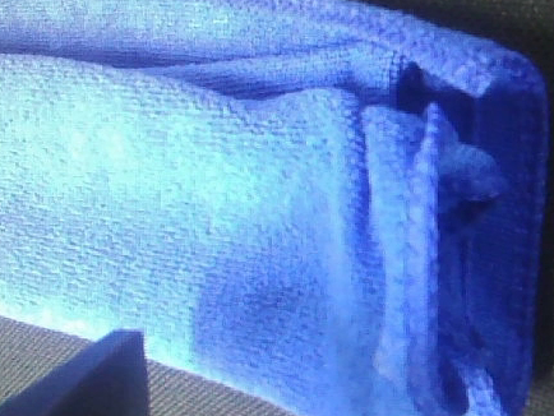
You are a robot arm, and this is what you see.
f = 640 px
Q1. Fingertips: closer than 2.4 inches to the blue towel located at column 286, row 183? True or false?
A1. True.

